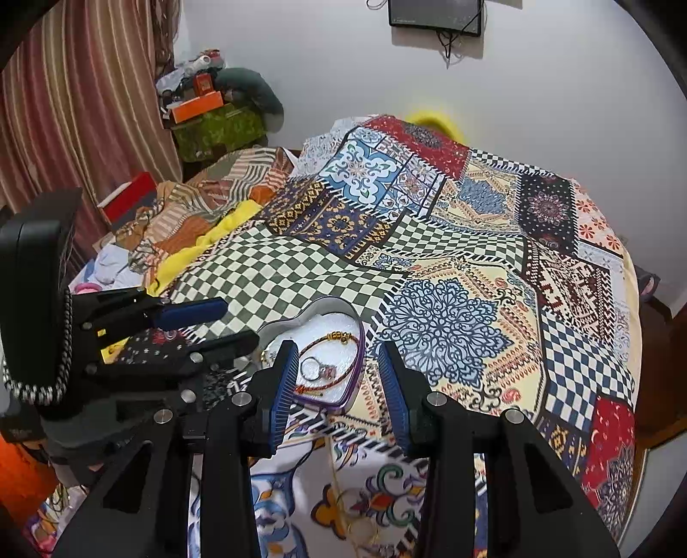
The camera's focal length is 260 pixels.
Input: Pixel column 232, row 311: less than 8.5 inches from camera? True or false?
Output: false
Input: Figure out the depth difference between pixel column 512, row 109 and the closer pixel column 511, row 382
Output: by 23.8 inches
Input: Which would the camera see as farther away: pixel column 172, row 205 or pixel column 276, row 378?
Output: Pixel column 172, row 205 is more distant.
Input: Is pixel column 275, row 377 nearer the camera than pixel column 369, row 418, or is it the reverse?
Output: It looks like pixel column 275, row 377 is nearer.
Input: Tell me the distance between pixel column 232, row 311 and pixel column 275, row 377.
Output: Straight line: 7.9 inches.
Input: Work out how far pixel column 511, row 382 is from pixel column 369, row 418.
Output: Estimated: 4.7 inches.
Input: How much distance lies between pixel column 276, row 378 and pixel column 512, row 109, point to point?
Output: Around 51.7 inches, point to point.
